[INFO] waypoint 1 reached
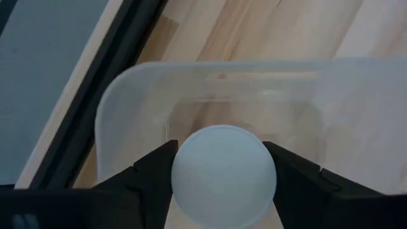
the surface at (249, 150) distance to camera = 8.5 centimetres
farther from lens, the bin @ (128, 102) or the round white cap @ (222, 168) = the bin
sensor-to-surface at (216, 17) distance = 15.4 centimetres
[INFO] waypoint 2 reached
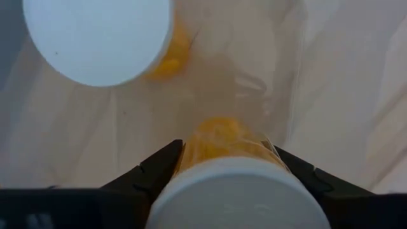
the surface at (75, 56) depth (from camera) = 6.0 centimetres
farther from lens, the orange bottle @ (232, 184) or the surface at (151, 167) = the surface at (151, 167)
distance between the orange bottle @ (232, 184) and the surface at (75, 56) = 5.8 centimetres
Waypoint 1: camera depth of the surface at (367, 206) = 4.7 centimetres
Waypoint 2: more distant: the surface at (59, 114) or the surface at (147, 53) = the surface at (59, 114)
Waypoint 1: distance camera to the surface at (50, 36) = 15.8 centimetres
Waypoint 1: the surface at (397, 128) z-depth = 15.2 centimetres
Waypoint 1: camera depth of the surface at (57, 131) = 14.0 centimetres
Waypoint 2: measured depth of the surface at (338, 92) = 12.9 centimetres
